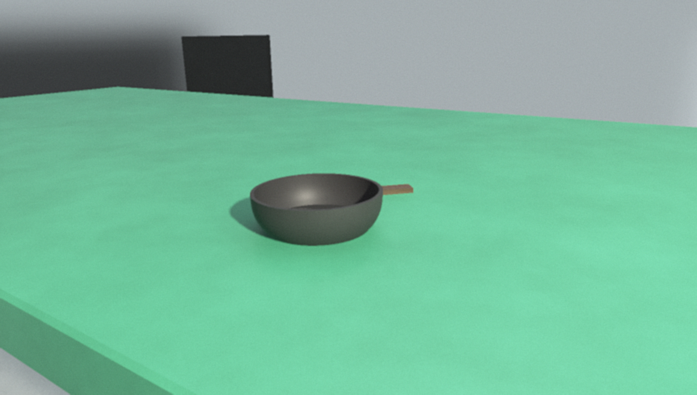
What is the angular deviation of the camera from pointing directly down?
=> 73 deg
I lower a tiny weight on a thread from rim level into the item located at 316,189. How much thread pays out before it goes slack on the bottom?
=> 16 millimetres
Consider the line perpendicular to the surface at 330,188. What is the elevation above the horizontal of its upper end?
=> 11 deg
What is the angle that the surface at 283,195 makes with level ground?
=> 75 deg
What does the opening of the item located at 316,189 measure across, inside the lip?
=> 61 millimetres
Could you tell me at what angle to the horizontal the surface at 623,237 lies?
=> 0 deg
